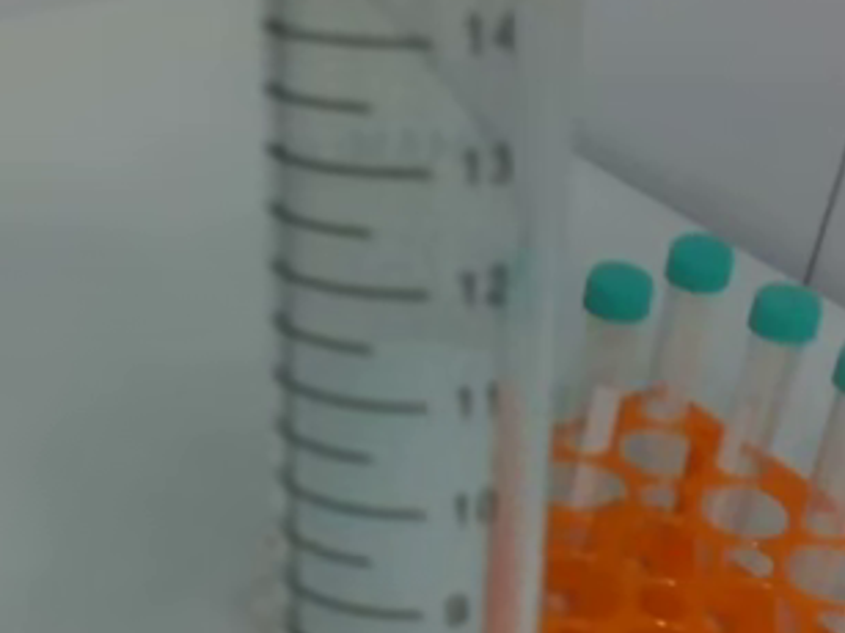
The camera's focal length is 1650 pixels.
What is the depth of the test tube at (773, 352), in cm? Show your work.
Physical span ≈ 6.4 cm
Endpoints: (733, 475), (795, 287)
Span in the image = √((795 − 733)² + (475 − 287)²) = 198 px
Depth = focal length × physical span ÷ span in the image = 1650 × 6.4 ÷ 198 = 53.3 cm
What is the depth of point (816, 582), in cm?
51.0
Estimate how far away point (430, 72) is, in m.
0.081
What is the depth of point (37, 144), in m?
0.793
